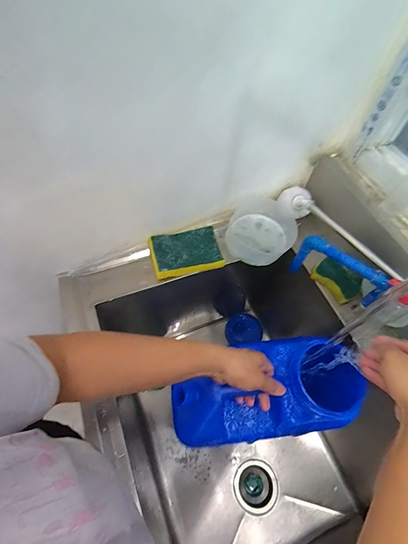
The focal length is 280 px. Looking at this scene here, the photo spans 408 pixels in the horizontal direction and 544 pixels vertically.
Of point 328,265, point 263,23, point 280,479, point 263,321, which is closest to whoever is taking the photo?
point 263,23

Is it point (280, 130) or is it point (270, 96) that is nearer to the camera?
point (270, 96)

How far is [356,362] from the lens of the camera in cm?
42.6

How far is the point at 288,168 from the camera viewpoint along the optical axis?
0.644 meters

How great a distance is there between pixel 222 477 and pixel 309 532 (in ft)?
0.763

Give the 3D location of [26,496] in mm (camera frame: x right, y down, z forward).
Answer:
(-123, 156, 196)

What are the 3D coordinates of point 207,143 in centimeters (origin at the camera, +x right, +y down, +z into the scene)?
(0.6, -22.1, 48.4)

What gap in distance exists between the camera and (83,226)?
51.5 cm

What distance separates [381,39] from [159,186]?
0.453 metres

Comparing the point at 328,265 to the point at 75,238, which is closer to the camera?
the point at 75,238

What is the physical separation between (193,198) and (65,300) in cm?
32.6

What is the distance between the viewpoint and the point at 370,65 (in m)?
0.512

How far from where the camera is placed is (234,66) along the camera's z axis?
394 mm

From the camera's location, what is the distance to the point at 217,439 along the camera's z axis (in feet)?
1.557

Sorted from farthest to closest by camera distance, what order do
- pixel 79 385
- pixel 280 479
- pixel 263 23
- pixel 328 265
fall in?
pixel 280 479
pixel 328 265
pixel 263 23
pixel 79 385

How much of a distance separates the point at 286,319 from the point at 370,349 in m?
0.528

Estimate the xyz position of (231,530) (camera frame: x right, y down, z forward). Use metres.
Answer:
(0.067, 0.633, 0.692)

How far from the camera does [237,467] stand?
2.479 ft

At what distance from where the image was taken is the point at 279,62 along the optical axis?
43.6 cm

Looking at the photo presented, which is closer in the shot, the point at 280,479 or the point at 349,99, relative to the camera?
the point at 349,99

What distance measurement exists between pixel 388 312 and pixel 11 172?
607 millimetres

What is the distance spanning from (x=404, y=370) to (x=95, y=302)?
504mm

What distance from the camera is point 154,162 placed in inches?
18.10
